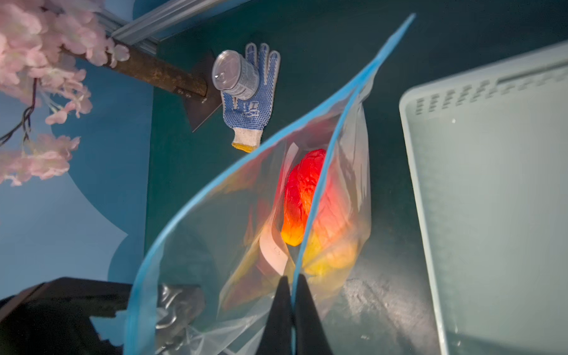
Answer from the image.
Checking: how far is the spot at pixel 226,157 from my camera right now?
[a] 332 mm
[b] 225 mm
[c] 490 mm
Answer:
c
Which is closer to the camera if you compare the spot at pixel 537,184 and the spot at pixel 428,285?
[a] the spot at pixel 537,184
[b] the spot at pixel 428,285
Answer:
a
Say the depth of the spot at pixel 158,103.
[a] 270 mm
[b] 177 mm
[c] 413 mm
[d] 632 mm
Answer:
d
